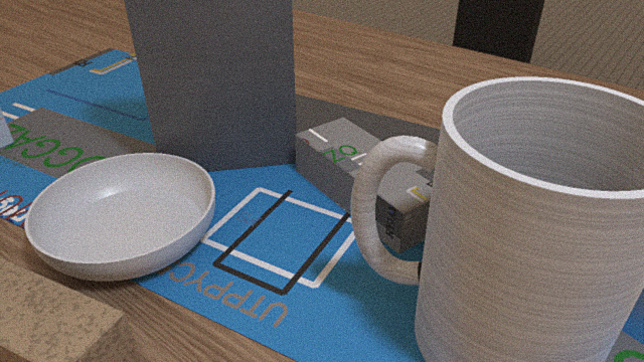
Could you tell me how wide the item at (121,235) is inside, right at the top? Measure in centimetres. About 9.1 cm
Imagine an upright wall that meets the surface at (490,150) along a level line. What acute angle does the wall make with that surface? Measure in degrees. About 0°
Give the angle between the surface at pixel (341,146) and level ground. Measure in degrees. About 0°
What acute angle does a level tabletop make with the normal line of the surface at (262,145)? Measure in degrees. About 0°
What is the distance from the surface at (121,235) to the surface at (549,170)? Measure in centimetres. About 21.3 cm
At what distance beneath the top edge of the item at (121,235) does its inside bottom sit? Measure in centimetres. About 1.9 cm
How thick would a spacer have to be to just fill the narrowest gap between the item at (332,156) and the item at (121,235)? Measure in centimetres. About 5.8 cm
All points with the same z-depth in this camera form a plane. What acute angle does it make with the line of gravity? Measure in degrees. About 35°
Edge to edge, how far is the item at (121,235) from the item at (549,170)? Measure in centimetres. About 8.2 cm
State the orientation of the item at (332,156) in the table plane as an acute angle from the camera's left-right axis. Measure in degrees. About 54°
